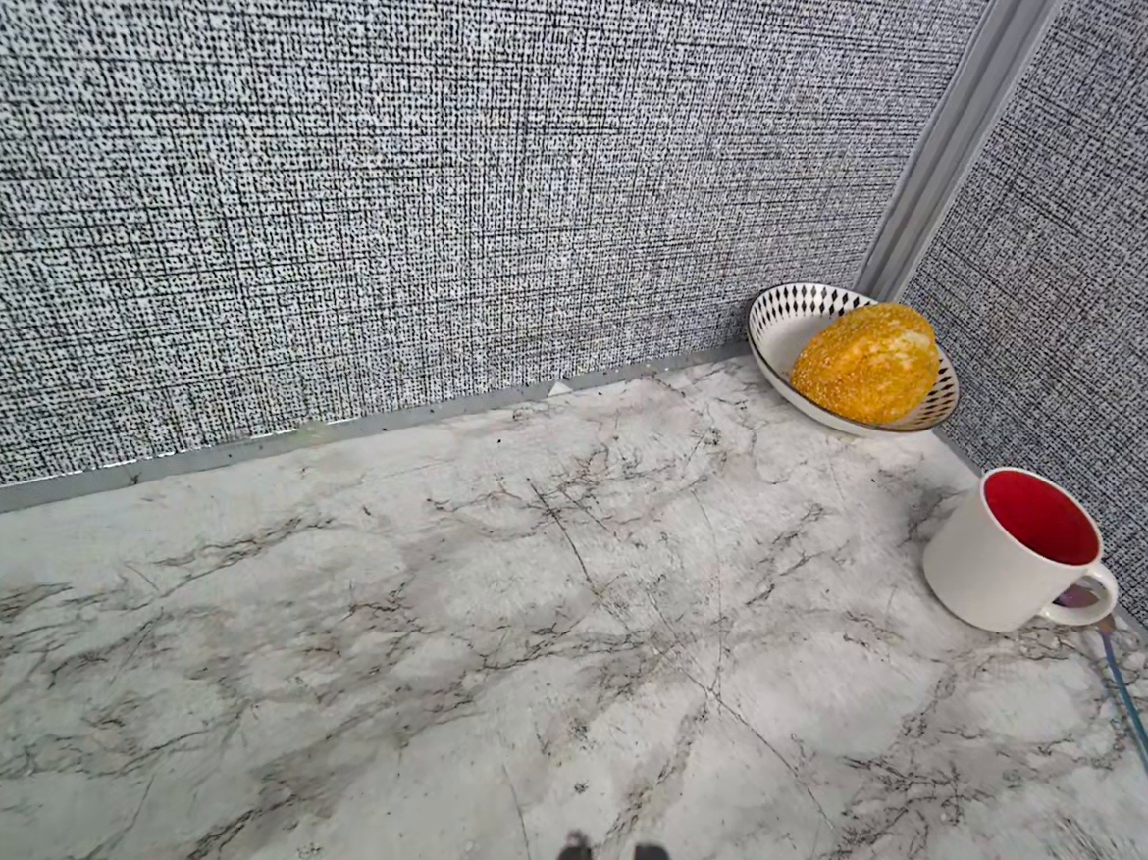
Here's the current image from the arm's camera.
The physical width of the red-lined white mug comes out to 12 cm.
Taking depth into account, the spoon at (1079, 597) and the red-lined white mug at (994, 569) are 8 cm apart.
From the viewpoint of this photo, the spoon is 46 cm away.
